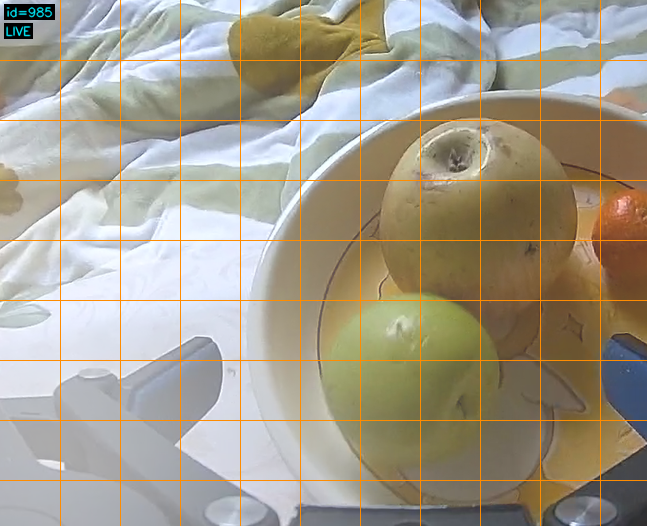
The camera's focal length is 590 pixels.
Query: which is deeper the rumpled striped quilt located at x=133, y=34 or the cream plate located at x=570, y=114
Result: The rumpled striped quilt, it's more distant.
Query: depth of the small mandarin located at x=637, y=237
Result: Roughly 18.5 cm from the viewpoint.
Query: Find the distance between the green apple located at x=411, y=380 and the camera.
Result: Around 15.6 cm.
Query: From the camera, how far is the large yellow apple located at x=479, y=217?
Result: 17.1 cm from the camera.
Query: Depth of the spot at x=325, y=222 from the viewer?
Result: I'd estimate 22.4 cm.
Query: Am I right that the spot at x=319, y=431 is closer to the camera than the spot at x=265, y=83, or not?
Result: yes
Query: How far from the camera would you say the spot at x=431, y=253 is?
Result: About 17.8 cm.
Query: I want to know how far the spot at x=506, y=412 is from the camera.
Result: Close to 18.8 cm.
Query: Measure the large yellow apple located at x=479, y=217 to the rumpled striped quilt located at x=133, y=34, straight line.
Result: approx 60.0 cm
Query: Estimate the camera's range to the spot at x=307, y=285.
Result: The spot at x=307, y=285 sits about 21.8 cm away.
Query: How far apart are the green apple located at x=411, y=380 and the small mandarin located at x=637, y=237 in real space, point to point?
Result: My estimate is 9.8 cm.
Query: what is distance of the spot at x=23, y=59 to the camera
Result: The spot at x=23, y=59 sits about 64.7 cm away.
